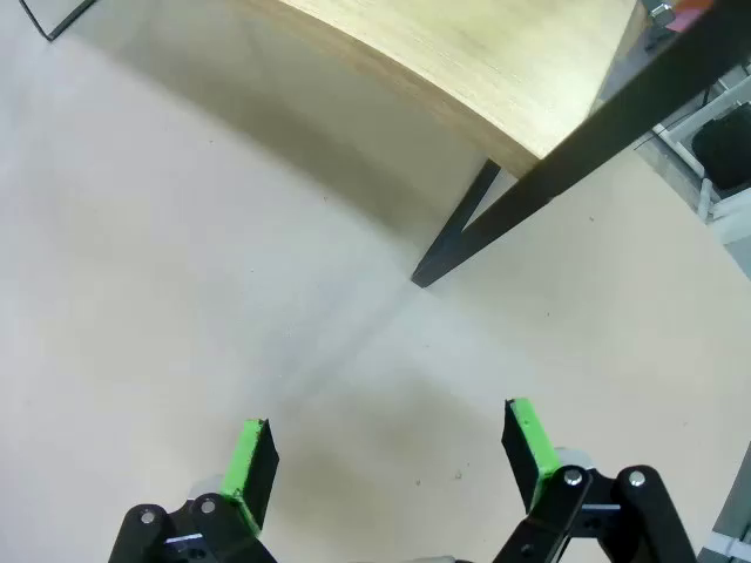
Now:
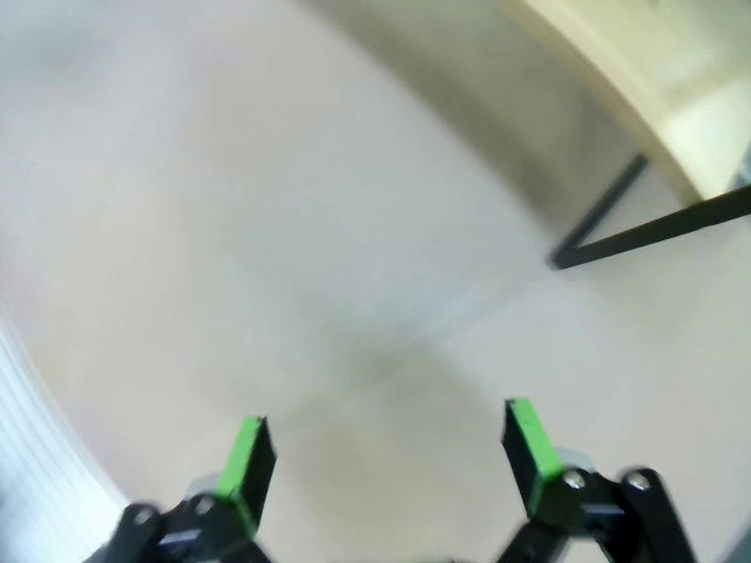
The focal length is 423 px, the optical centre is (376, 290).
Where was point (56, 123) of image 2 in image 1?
out of view
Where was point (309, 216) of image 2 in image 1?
[147, 288]
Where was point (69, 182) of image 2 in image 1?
out of view
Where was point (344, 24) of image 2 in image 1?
[164, 68]
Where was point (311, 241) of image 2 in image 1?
[154, 314]
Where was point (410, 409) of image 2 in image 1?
[299, 478]
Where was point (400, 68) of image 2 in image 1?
[223, 102]
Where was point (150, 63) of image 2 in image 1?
out of view
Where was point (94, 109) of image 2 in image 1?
out of view
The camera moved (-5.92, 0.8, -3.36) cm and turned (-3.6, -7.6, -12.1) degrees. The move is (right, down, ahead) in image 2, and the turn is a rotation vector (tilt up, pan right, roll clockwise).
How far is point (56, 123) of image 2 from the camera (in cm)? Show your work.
Same point in image 1: out of view, so can't triangulate
Depth by eye ≈ 28.9 cm
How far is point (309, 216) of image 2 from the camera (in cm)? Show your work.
Same point in image 1: (147, 288)
Lens distortion: too large to triangulate
Depth by eye ≈ 28.8 cm
